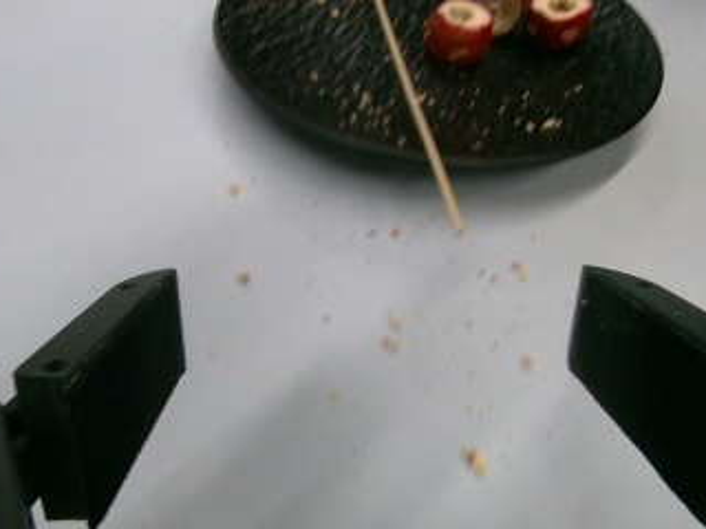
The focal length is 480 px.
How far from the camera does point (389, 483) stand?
0.426 feet

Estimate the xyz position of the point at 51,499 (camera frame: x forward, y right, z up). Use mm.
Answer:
(61, -40, -32)

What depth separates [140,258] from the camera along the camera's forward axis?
0.541ft

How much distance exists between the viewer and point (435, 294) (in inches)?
6.55

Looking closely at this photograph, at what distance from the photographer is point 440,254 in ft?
0.58

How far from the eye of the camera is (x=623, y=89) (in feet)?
0.69

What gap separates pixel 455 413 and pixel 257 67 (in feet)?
0.52

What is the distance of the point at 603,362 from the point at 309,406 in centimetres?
8.0

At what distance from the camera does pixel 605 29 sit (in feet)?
0.79

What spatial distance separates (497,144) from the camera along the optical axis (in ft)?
0.61

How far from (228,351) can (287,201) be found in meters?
0.07

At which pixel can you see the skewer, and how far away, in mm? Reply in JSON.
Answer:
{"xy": [418, 117], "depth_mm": 199}

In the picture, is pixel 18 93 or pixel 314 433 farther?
pixel 18 93

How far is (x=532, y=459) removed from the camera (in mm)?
137

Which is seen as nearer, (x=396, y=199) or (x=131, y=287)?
(x=131, y=287)

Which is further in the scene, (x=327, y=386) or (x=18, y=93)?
(x=18, y=93)

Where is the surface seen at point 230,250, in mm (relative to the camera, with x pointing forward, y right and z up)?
(170, -44, 5)

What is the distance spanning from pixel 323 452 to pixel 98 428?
0.260 ft
